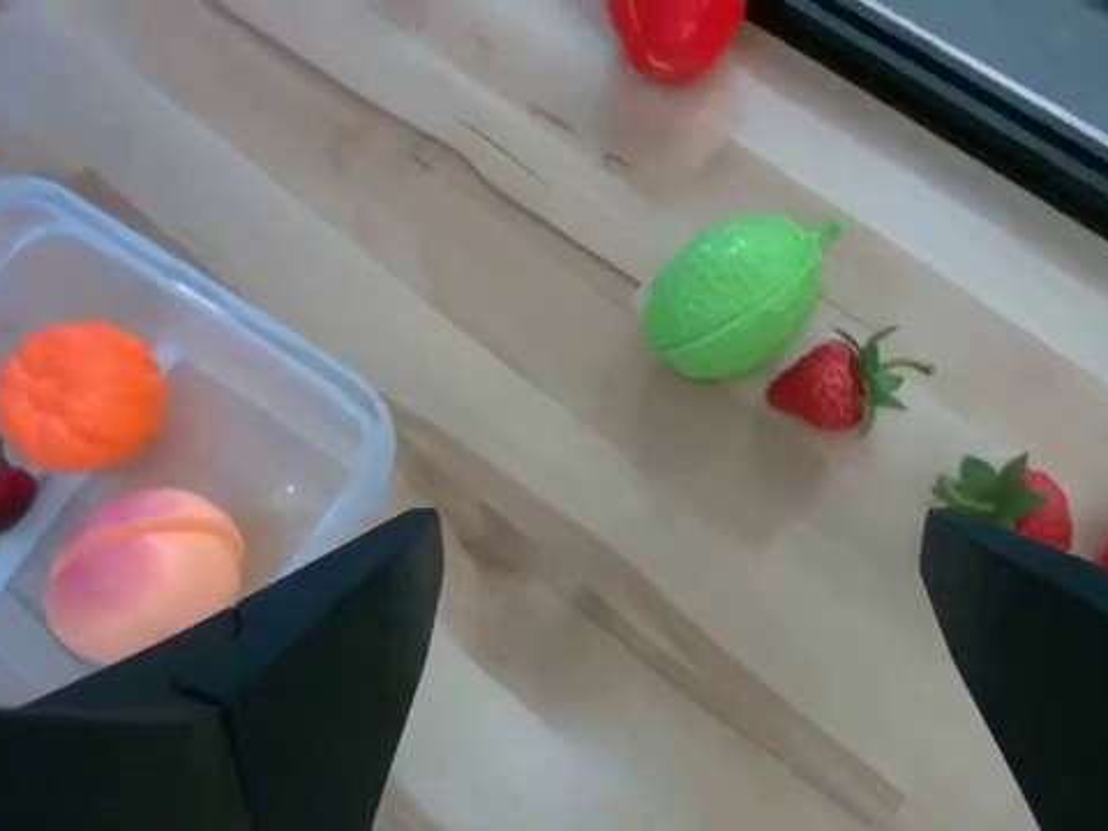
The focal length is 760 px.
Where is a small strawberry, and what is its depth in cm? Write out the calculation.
Position in the image: (829, 391)
Opposite edges: (819, 345), (874, 414)
Size in the image = sqrt((874 - 819)**2 + (414 - 345)**2) = 88 px
True size ~ 3.0 cm
Distance = focal length * true size / size in the image = 760 * 3.0 / 88 = 25.9 cm
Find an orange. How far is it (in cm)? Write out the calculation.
Position in the image: (79, 382)
Opposite edges: (79, 322), (79, 472)
Size in the image = 472 - 322 = 150 px
True size ~ 5.2 cm
Distance = focal length * true size / size in the image = 760 * 5.2 / 150 = 26.3 cm
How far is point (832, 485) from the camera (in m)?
0.27
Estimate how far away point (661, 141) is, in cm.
31.3
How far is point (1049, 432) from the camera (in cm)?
27.4
